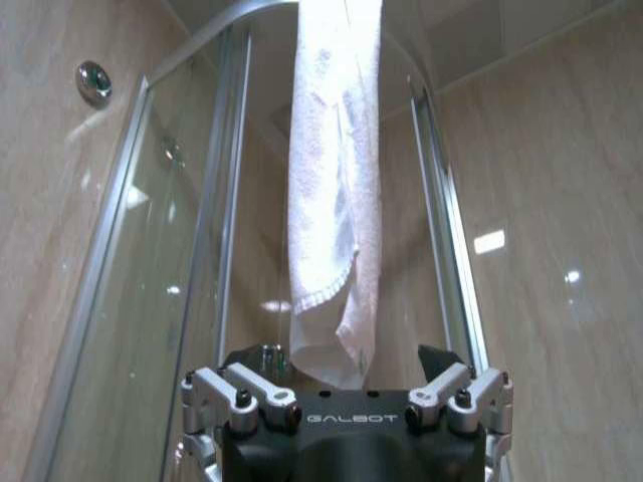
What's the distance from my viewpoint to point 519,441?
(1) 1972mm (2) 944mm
2
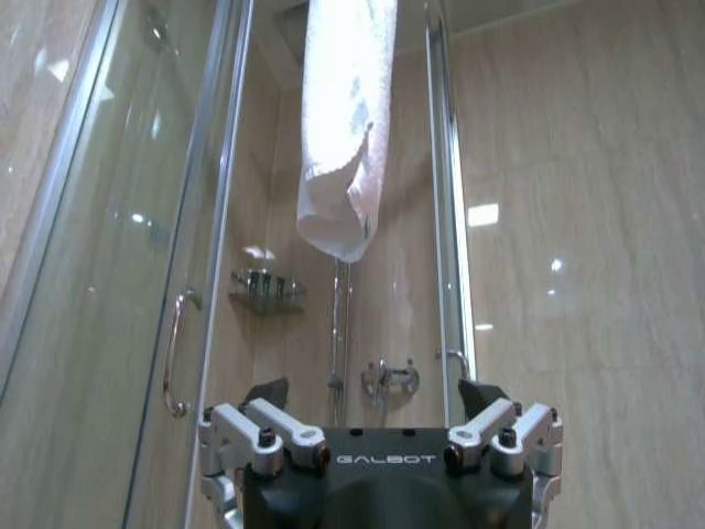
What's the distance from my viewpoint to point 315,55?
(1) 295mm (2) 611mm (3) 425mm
2
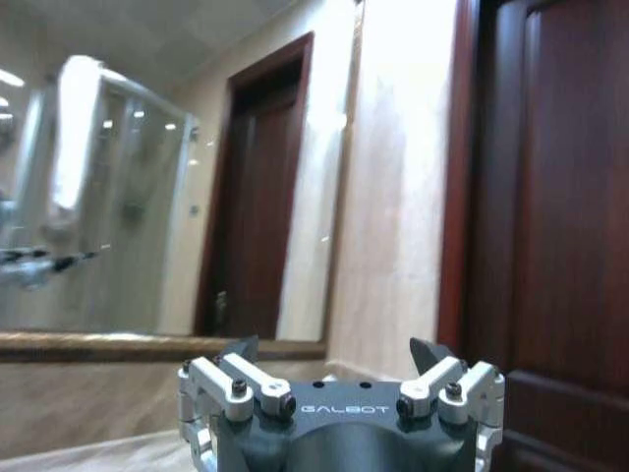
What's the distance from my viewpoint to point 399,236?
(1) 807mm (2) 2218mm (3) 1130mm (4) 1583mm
3
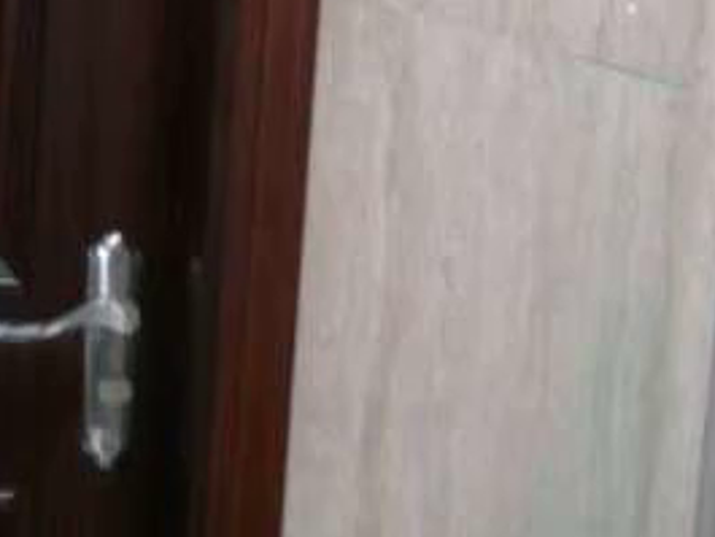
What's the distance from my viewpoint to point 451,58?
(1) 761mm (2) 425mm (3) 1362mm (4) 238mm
1
